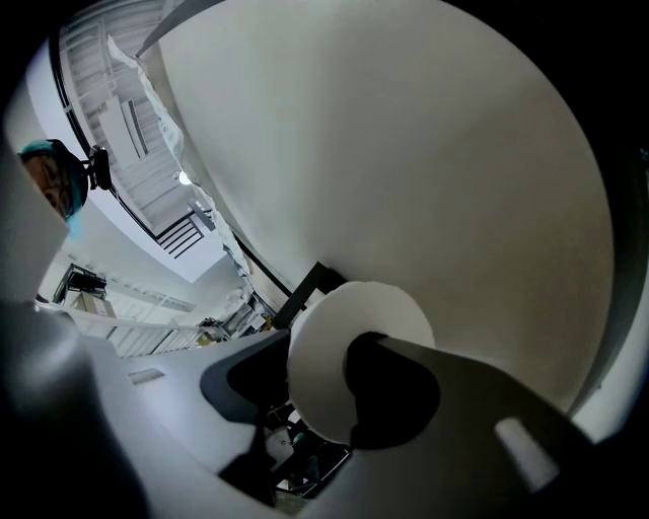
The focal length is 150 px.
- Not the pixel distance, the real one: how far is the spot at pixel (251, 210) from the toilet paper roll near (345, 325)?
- 26.1 cm.
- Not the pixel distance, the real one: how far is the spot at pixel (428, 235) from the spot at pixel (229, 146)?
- 21.0 cm.
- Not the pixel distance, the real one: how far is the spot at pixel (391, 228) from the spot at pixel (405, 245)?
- 1.4 cm.
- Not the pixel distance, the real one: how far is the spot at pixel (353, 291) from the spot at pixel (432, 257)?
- 5.2 cm.
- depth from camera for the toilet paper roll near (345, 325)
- 7.9 cm.
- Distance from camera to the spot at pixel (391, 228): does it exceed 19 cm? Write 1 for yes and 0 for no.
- 0
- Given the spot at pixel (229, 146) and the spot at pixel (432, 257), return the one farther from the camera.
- The spot at pixel (229, 146).
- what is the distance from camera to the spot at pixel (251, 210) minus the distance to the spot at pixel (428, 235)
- 19.0 cm.
